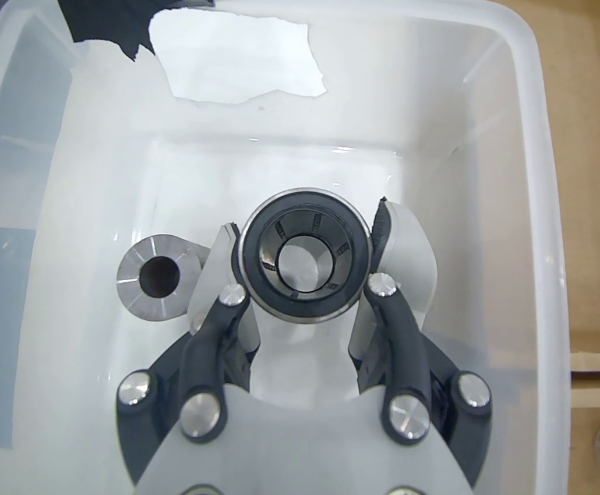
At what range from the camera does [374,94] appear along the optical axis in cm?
13.4

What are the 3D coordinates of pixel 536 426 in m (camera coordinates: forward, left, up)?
(0.075, -0.068, -0.052)

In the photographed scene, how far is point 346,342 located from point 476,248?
0.10 meters

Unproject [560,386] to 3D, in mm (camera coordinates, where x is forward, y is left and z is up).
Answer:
(73, -74, -40)

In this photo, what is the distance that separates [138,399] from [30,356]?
12.3 cm

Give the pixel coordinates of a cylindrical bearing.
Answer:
(309, 261)

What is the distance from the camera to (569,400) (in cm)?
7.2

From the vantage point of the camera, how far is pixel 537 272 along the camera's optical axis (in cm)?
7.8

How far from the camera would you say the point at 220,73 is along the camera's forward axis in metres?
0.13

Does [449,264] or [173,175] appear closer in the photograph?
[449,264]

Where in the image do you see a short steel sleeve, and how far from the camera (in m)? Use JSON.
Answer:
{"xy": [158, 307], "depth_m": 0.126}

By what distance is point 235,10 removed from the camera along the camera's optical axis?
0.314 ft

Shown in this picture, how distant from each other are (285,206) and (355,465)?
0.270ft

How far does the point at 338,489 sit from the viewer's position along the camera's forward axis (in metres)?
0.05

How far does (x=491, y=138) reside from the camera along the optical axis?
9.9cm

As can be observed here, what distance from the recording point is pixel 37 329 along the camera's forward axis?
14.7cm

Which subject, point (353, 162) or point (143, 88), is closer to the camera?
point (143, 88)

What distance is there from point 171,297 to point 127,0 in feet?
0.39

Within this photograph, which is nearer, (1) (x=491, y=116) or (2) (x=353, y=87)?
(1) (x=491, y=116)
